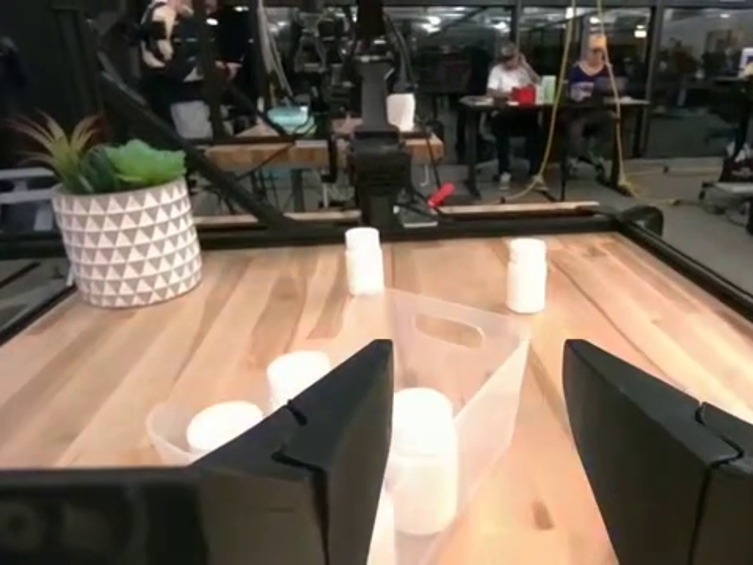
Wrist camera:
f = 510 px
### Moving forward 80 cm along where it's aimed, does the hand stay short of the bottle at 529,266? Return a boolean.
false

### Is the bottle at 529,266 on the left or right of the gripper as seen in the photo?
To line up with the bottle at 529,266, the gripper must shift right.

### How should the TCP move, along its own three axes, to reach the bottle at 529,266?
In the gripper's own frame, the offset from the fingertips to the bottle at 529,266 is 7.6 cm right, 10.8 cm down and 39.0 cm forward.

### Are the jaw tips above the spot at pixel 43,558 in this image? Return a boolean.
True.

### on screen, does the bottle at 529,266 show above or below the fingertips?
In the picture, the bottle at 529,266 is above the fingertips.

